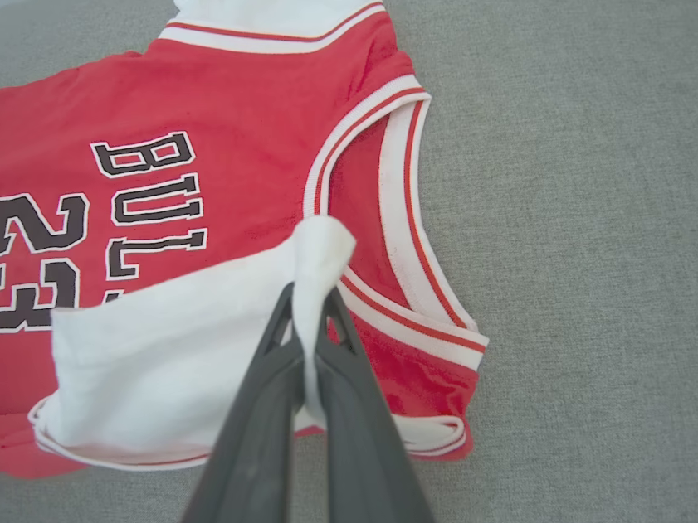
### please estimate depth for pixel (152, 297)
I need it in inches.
About 5.5 inches.

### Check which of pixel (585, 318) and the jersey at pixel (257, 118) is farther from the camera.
The jersey at pixel (257, 118) is deeper.

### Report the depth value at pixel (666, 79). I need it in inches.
Around 9.5 inches.

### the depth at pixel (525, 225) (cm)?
Roughly 21.5 centimeters.

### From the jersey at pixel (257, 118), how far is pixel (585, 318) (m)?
Roughly 0.210 meters in a straight line.

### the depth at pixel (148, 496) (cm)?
Approximately 19.4 centimeters.

